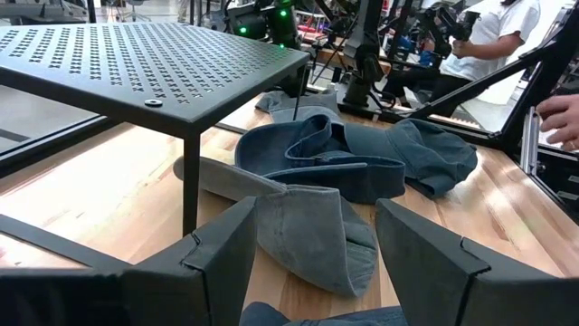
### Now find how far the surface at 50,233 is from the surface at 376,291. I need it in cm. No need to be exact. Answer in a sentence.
The straight-line distance between the surface at 376,291 and the surface at 50,233 is 32cm.

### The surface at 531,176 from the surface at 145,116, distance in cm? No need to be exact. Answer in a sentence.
The Euclidean distance from the surface at 531,176 to the surface at 145,116 measures 72cm.

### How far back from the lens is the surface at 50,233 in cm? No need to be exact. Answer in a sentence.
The surface at 50,233 appears at a camera distance of 28cm.

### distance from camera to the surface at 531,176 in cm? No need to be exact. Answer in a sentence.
The picture puts the surface at 531,176 at a depth of 60cm.

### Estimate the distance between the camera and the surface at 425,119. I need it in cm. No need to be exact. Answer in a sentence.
From where the picture was taken, the surface at 425,119 is about 76cm away.

